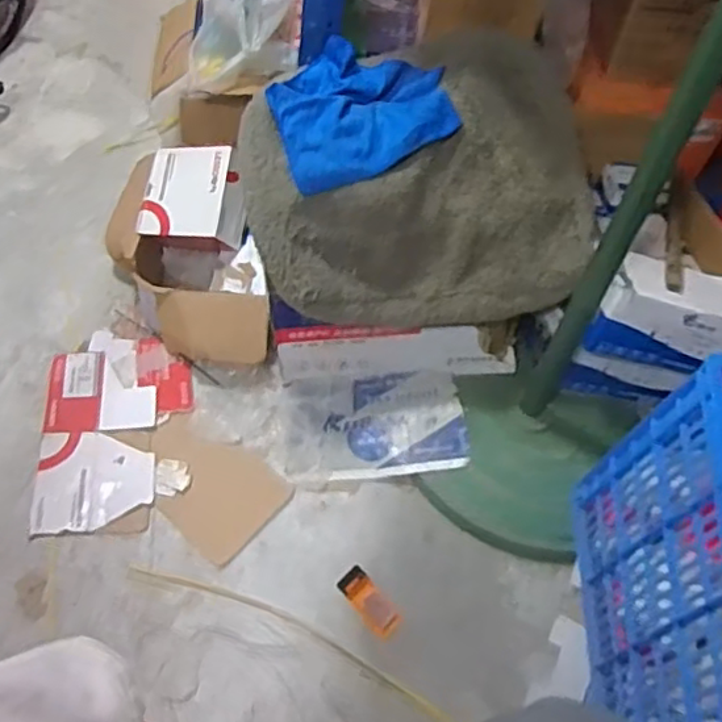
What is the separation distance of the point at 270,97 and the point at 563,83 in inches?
20.54

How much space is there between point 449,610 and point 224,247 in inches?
29.13

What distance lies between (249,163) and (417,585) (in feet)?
2.286

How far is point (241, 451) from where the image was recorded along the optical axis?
1.342 m

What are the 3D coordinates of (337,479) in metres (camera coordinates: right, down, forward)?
(-0.054, 0.187, 1.352)

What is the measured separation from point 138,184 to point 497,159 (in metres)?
0.730

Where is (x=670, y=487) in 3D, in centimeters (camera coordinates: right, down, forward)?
(37.7, 14.4, 111.7)

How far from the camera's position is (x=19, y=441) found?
124.6 centimetres

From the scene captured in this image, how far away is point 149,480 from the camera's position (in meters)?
1.270

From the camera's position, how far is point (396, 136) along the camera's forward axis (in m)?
1.155

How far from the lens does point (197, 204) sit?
55.23 inches

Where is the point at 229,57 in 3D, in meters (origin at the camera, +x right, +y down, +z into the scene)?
(-0.254, -0.591, 1.373)

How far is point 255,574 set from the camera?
1233 mm

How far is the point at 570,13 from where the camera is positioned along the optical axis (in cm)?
127.6

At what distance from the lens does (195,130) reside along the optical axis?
153.3 cm

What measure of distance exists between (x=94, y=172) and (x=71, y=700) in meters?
1.512

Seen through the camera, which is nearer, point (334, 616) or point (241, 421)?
point (334, 616)

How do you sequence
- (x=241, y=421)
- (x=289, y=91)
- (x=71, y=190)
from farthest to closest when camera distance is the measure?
(x=71, y=190)
(x=241, y=421)
(x=289, y=91)

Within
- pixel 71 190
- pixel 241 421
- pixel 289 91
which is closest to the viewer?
pixel 289 91

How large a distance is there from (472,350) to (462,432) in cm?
15.7

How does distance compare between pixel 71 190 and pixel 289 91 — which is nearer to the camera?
pixel 289 91

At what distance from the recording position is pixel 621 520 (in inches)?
47.86
